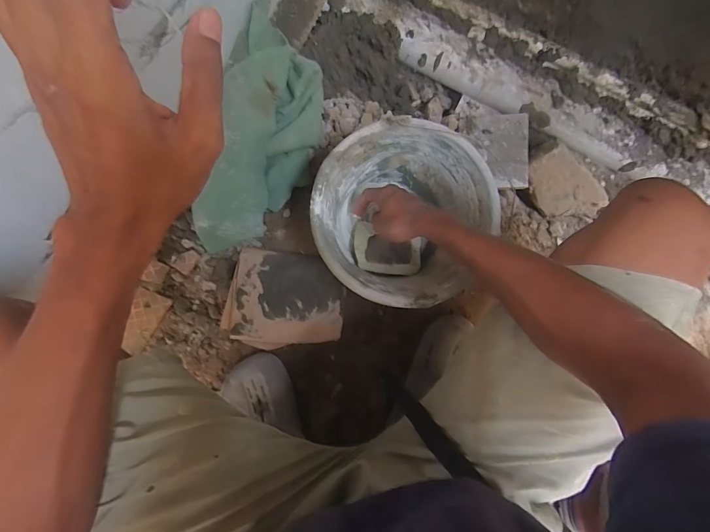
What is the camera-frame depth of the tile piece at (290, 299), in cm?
60.7
